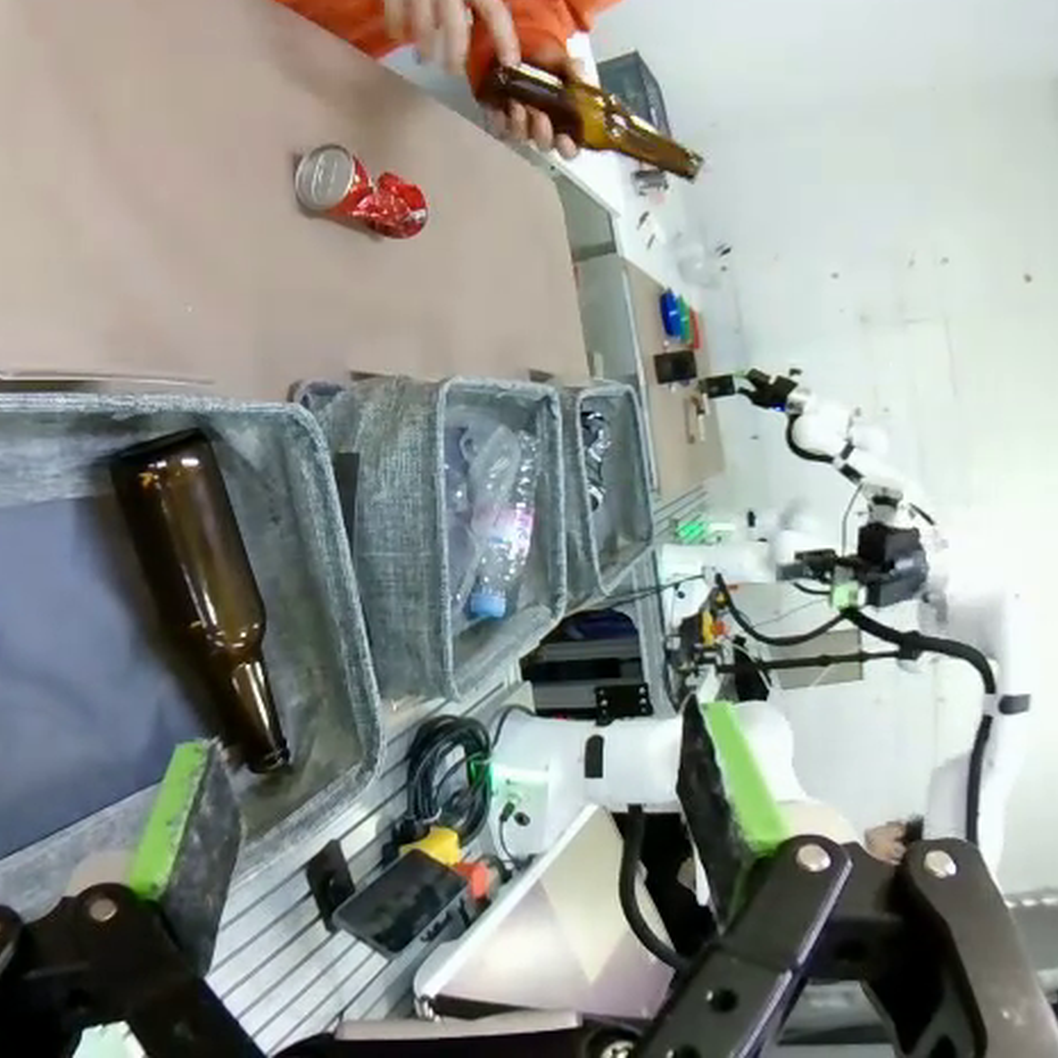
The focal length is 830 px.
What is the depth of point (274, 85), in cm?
56.8
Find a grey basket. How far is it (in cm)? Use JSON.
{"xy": [383, 426], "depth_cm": 52.4}
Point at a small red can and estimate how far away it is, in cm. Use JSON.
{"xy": [337, 187], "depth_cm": 57.0}
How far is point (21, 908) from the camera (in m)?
0.321
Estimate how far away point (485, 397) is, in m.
0.693
